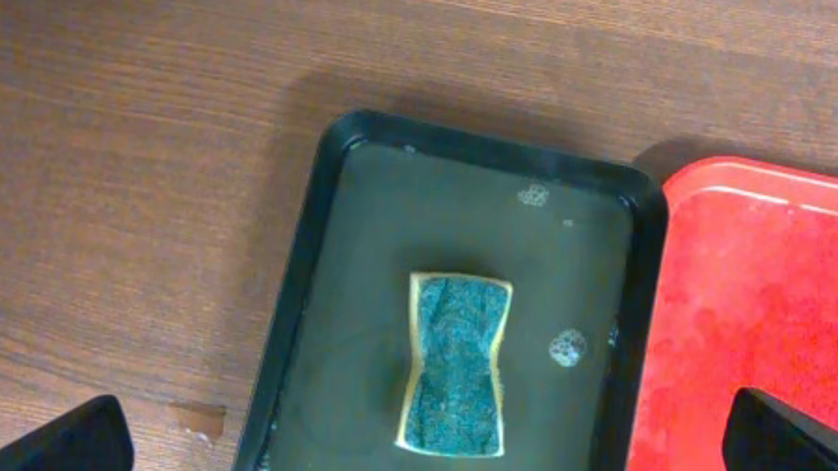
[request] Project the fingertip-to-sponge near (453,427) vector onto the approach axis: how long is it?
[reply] 155 mm
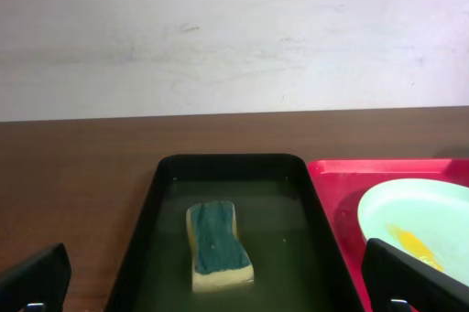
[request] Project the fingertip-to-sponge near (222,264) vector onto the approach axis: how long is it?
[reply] 118 mm
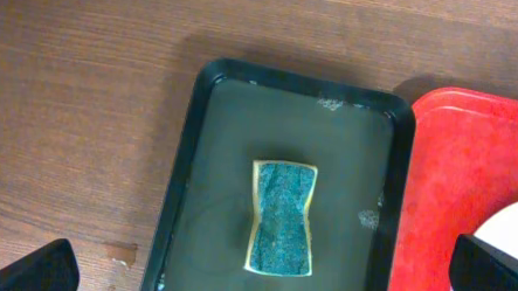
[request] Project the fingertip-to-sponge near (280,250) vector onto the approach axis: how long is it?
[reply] 159 mm
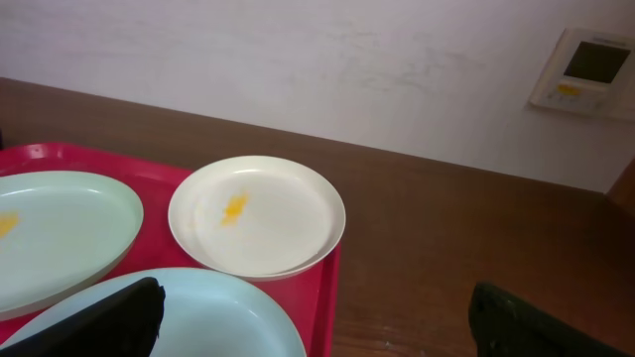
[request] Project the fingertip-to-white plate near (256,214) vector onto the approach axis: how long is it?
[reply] 243 mm
